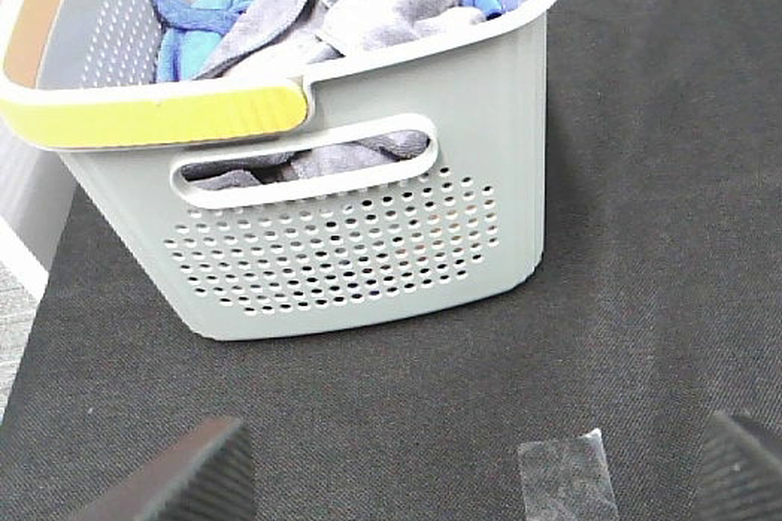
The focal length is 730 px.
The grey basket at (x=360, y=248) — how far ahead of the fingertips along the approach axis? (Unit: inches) 10.7
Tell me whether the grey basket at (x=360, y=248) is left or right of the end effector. left
